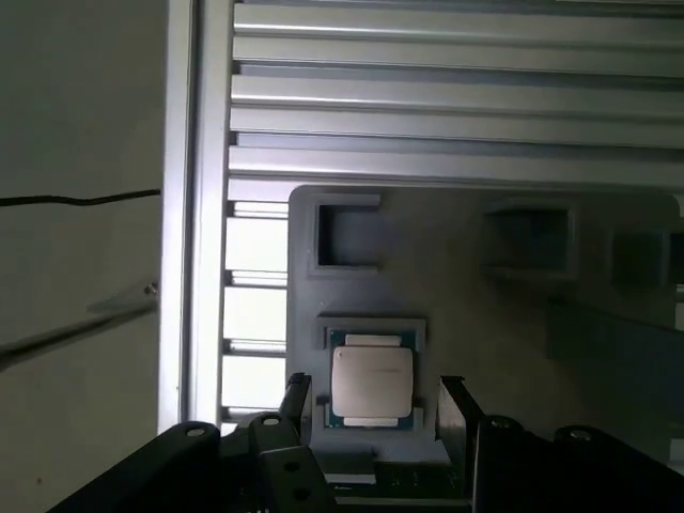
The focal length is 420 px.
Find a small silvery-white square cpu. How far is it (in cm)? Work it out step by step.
Location: (371, 384)
Edges: (331, 382), (412, 382)
Span in pixels = 412 - 331 = 81 px
True span ≈ 4.2 cm
Distance from the camera = focal length × true span / span in pixels = 420 × 4.2 / 81 = 21.8 cm
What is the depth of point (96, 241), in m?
1.067
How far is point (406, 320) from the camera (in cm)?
22.4
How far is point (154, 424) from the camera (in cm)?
108.4
